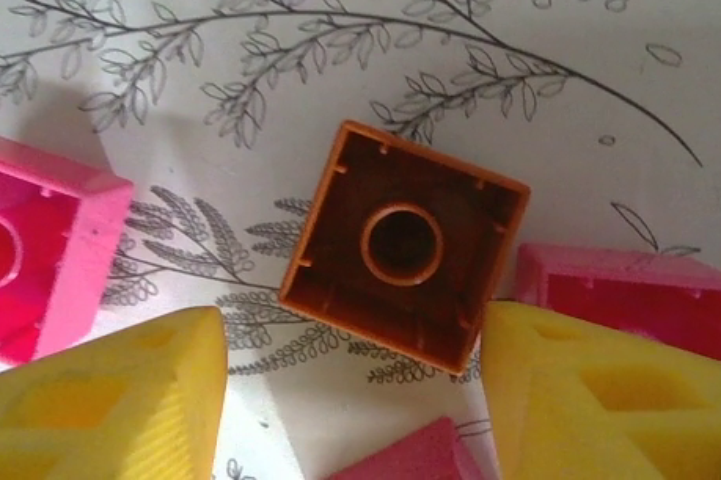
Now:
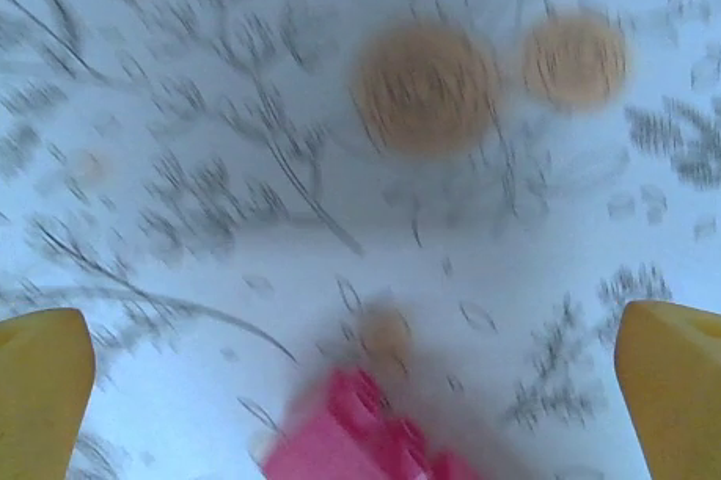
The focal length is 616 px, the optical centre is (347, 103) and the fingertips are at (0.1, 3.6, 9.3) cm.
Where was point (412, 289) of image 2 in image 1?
out of view
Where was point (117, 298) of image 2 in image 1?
[459, 37]
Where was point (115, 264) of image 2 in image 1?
out of view
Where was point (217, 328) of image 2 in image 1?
[596, 96]
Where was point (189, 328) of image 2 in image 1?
[554, 93]
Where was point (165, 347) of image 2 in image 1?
[514, 111]
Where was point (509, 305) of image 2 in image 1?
out of view
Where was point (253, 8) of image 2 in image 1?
out of view
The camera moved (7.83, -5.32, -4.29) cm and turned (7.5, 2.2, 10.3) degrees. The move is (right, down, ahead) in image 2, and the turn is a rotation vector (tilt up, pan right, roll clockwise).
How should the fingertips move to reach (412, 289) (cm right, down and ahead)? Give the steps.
Same point in image 1: out of view, so can't triangulate
Estimated depth ≈ 16.0 cm
Right of the camera = (x - centre x) * depth / focal length = (412 - 347) * 16.0 / 616 = 1.7 cm
Down from the camera = (y - centre y) * depth / focal length = (289 - 103) * 16.0 / 616 = 4.8 cm
Offset = (right, down, depth) - fingertips = (1.7, 4.8, 16.0) - (0.1, 3.6, 9.3) = (1.6, 1.2, 6.7) cm
Between the fingers? no
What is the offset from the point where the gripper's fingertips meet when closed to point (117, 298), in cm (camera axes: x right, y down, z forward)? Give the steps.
Same point in image 1: (459, 37)
Lens distortion: small
Corrected for the turn = (459, 37) rotated by (-7.5, -2.2, -10.3) degrees = (428, 101)
Shift in x = 428 - 117 = 311 px
Pixels from centre = 428 - 347 = 81 px
Depth = (focal length * move right - pixels from centre * move ahead) / shift = (616 * 7.83 - 81 * (-4.29)) / 311 = (4823.28 - (-347.49)) / 311 = 5170.77 / 311 = 16.6 cm
Right of the camera = (x - centre x) * depth / focal length = (117 - 347) * 16.6 / 616 = -6.2 cm
Down from the camera = (y - centre y) * depth / focal length = (298 - 103) * 16.6 / 616 = 5.3 cm
Offset = (right, down, depth) - fingertips = (-6.2, 5.3, 16.6) - (0.1, 3.6, 9.3) = (-6.3, 1.7, 7.3) cm
Between the fingers? no
